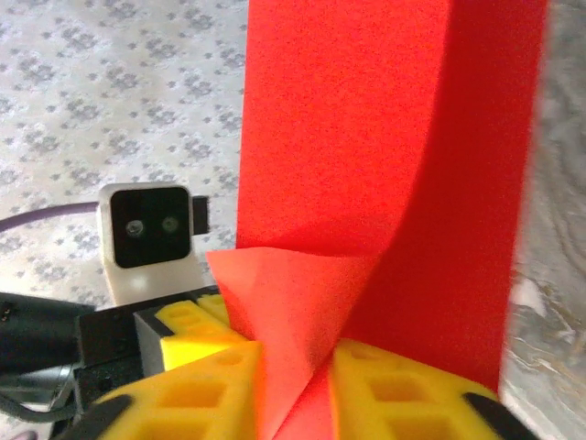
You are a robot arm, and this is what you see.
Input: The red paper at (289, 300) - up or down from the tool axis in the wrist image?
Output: up
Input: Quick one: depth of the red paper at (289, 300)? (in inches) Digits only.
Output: 3.8
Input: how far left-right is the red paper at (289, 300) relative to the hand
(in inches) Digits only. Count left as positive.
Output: 0.1
